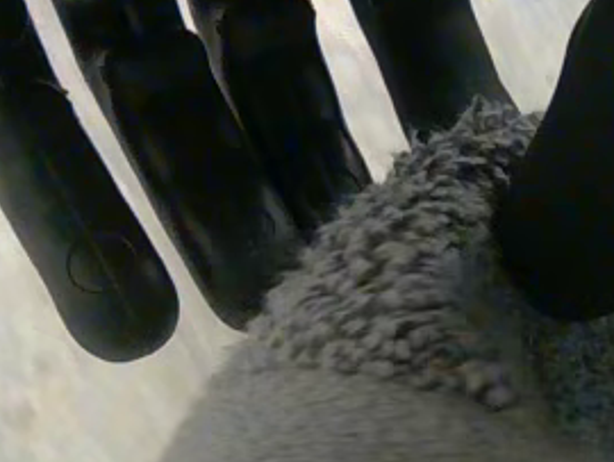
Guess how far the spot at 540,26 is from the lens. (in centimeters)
83.4 centimeters

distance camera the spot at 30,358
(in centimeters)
63.8 centimeters

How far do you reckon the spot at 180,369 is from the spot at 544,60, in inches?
17.2 inches

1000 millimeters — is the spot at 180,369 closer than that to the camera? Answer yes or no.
yes

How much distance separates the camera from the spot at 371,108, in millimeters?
770 millimeters

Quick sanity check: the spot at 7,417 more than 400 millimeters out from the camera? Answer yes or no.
yes

